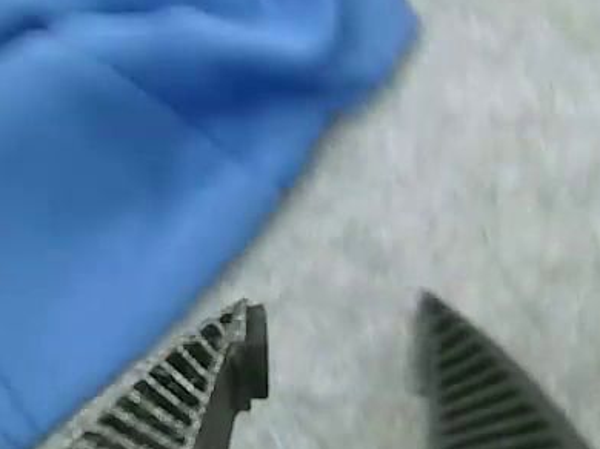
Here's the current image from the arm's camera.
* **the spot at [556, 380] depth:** 19.6 cm
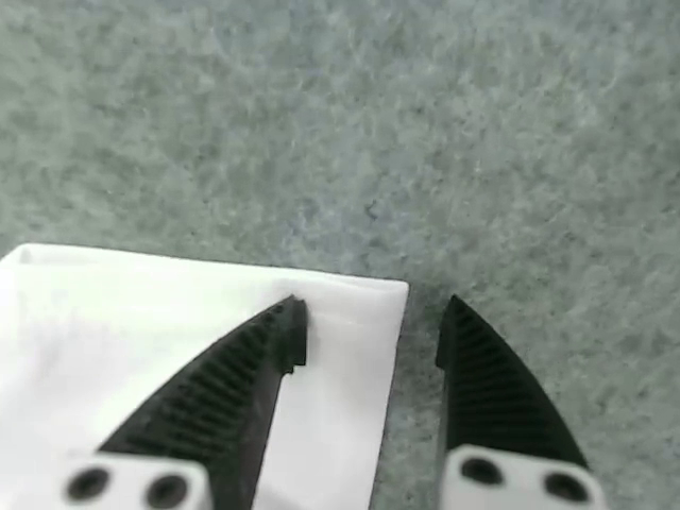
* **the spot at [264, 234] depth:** 11.3 cm
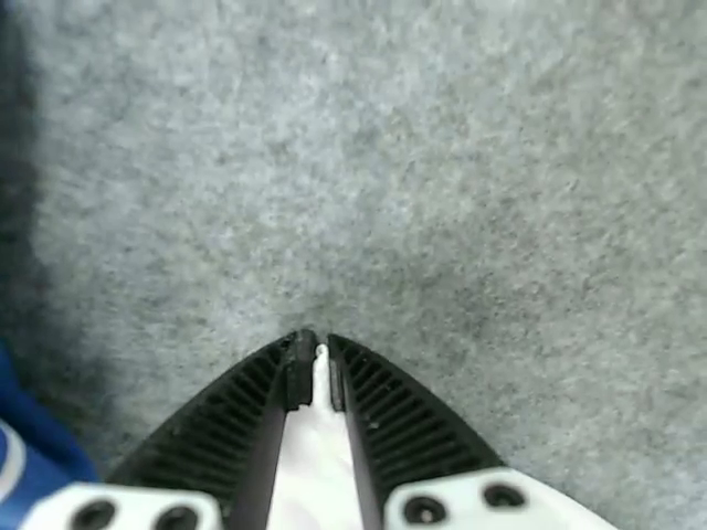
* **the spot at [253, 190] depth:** 10.5 cm
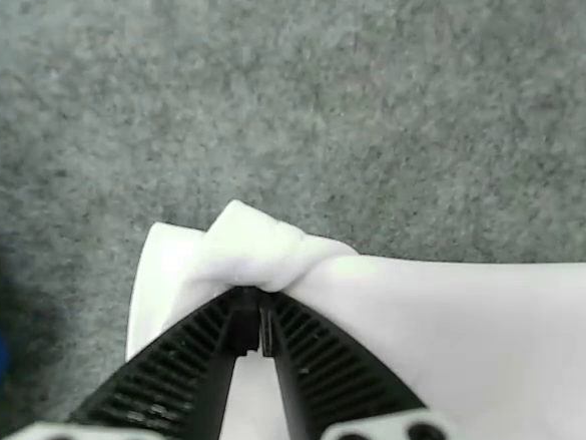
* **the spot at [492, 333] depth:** 12.7 cm
